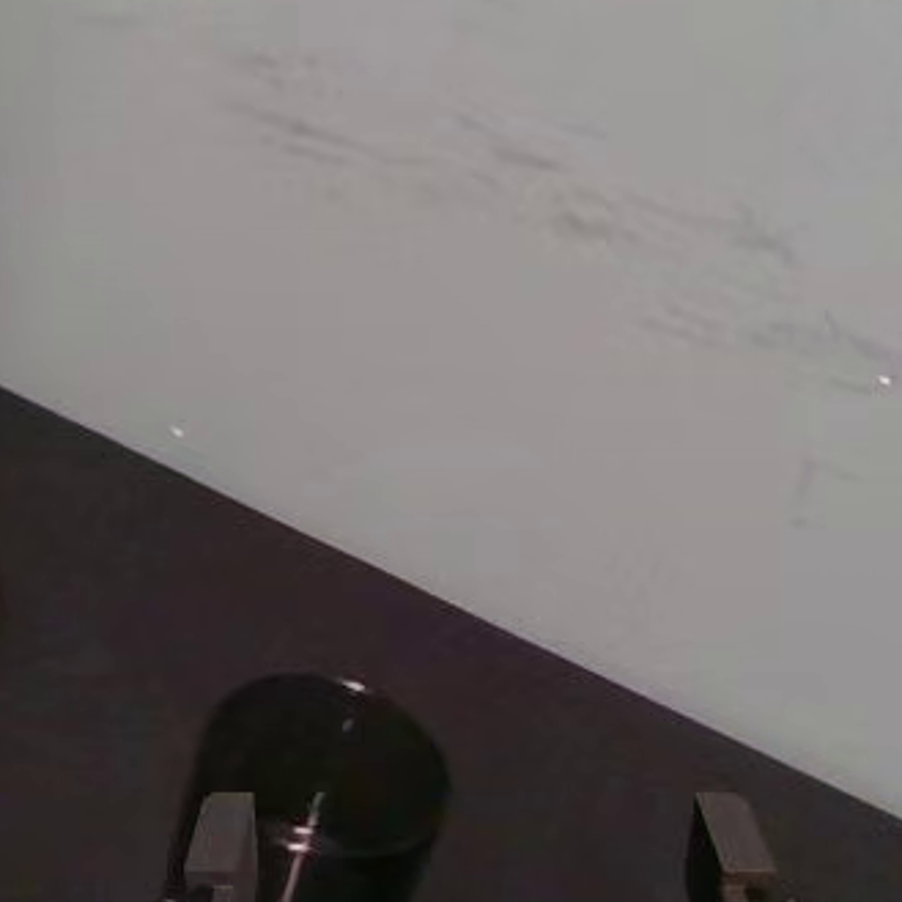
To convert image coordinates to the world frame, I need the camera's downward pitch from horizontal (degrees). roughly 23°
